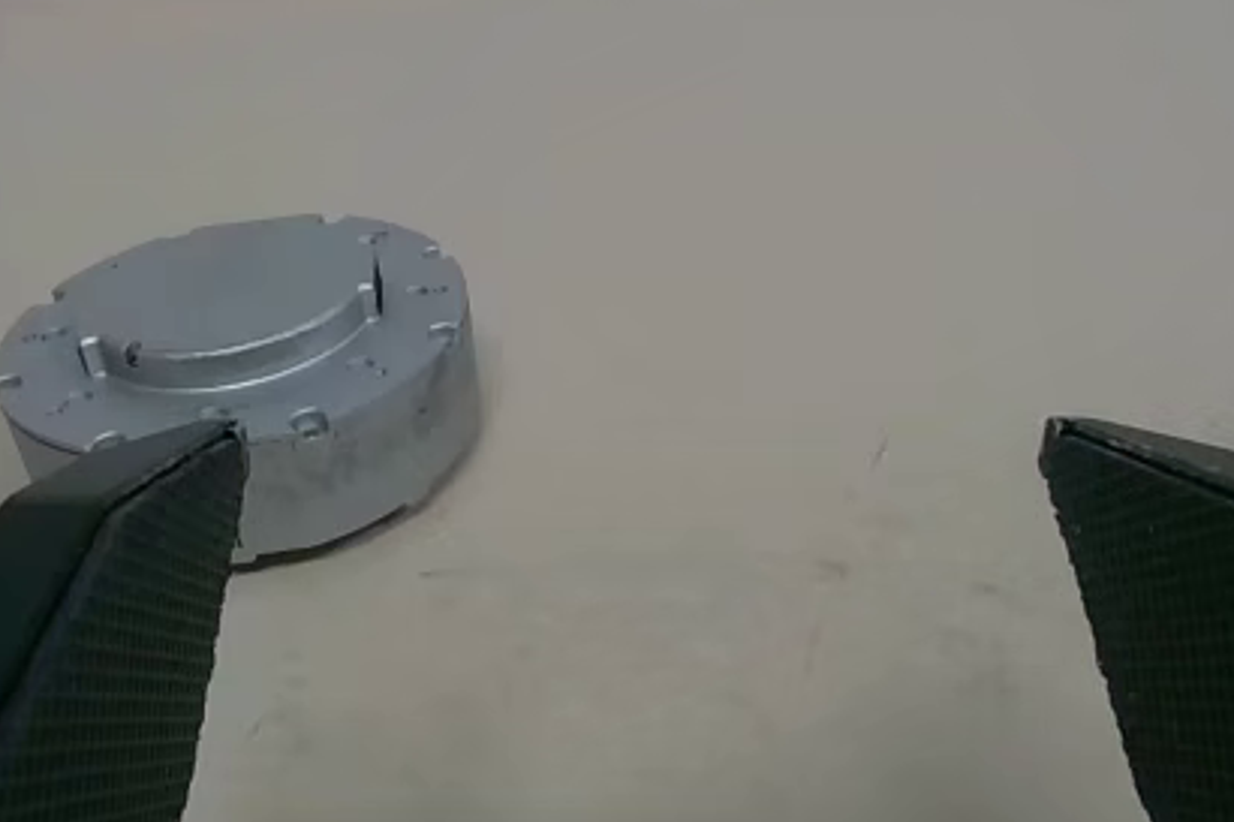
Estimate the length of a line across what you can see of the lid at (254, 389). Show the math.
Actual size ≈ 7.2 cm
Edge pixels: (15, 437), (472, 346)
Apparent size = √((472 − 15)² + (437 − 346)²) = 466 px
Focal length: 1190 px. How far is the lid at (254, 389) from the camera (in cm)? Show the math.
Depth = focal length × actual size / apparent size = 1190 × 7.2 / 466 = 18.4 cm
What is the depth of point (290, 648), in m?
0.17
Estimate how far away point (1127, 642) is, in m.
0.09
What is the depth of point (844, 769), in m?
0.14
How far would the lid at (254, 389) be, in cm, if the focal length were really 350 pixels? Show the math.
Depth = focal length × actual size / apparent size = 350 × 7.2 / 466 = 5.4 cm
